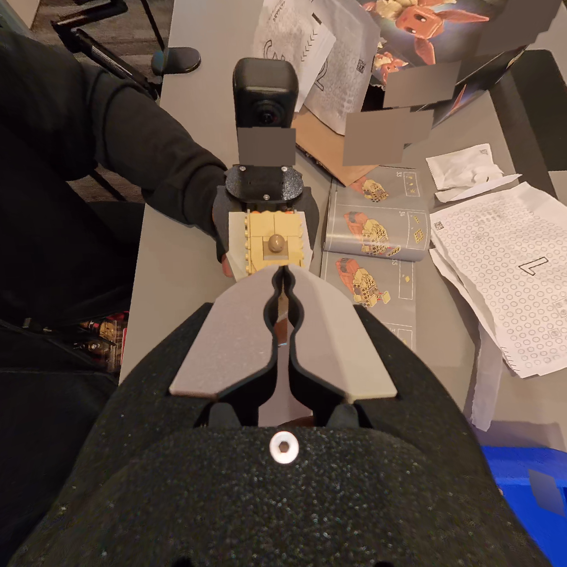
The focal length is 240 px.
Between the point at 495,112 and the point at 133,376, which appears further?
the point at 495,112

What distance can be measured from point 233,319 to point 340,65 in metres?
0.380

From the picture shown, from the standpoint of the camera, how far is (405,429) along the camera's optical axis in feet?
0.186

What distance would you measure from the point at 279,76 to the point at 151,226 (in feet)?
0.915

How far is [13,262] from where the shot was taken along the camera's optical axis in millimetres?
227

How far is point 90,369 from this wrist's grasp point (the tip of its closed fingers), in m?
0.303

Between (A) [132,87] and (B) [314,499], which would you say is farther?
(A) [132,87]

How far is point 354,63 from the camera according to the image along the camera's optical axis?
0.964 ft

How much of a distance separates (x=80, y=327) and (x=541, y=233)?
0.589 meters

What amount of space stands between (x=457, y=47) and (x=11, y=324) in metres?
0.621

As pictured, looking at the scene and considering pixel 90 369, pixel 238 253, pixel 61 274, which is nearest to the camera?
pixel 238 253

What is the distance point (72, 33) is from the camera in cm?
39.5

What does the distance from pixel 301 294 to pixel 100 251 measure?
0.334m

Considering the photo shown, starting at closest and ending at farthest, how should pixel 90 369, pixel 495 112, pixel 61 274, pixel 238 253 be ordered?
pixel 238 253, pixel 61 274, pixel 90 369, pixel 495 112

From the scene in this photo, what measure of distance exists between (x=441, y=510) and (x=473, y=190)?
0.398 metres

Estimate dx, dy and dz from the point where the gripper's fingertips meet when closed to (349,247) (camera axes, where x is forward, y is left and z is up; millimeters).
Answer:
(166, -86, 37)

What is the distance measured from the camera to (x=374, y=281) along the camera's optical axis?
31.8 centimetres

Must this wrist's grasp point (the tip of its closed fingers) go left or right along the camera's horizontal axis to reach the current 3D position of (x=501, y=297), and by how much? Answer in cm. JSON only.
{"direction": "right", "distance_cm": 25.9}

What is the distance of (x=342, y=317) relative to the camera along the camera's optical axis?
90 mm

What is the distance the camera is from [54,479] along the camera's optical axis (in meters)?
0.254

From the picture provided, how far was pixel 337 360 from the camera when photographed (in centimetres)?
7.3

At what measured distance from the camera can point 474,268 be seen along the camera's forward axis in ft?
0.983

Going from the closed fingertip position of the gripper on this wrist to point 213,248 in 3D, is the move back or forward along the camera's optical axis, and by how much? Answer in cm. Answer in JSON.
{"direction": "forward", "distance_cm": 19.8}

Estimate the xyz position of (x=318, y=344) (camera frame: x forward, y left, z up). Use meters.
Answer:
(0.078, -0.012, -0.020)

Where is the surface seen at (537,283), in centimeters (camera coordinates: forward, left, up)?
(27.3, -29.2, 0.0)

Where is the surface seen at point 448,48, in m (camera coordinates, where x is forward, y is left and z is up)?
(0.329, -0.229, 0.325)
